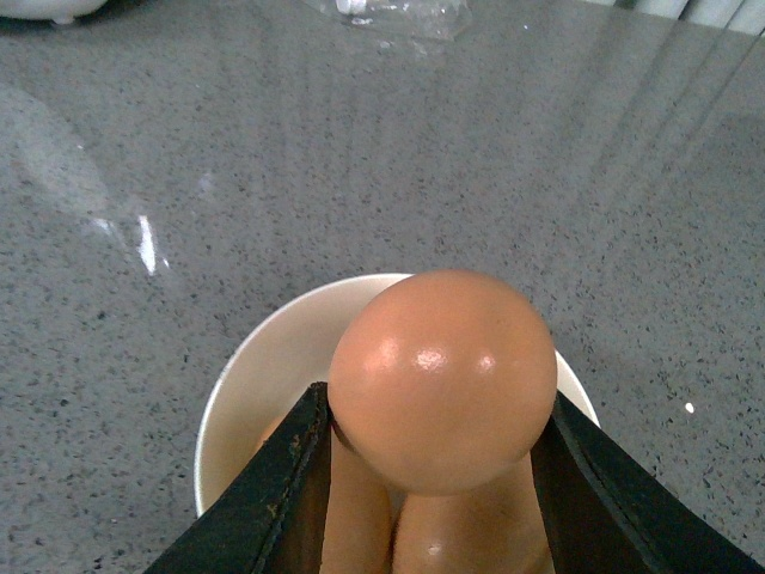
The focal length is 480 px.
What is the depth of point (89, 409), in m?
0.175
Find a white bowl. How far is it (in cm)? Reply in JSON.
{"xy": [285, 355], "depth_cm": 15.6}
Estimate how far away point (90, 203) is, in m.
0.234
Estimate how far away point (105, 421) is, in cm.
17.3
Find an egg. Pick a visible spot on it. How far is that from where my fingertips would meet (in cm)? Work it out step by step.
Where the fingertips would meet: at (420, 400), depth: about 10.0 cm
Egg: at (445, 373), depth: about 8.2 cm
Ahead = object depth - fingertip depth = 8.2 - 10.0 = -1.8 cm
Right of the fingertips: about 0.3 cm
Down from the fingertips: about -0.9 cm
Total distance = sqrt(ahead^2 + right^2 + down^2) = sqrt((-1.8)^2 + 0.3^2 + (-0.9)^2) = 2.0 cm
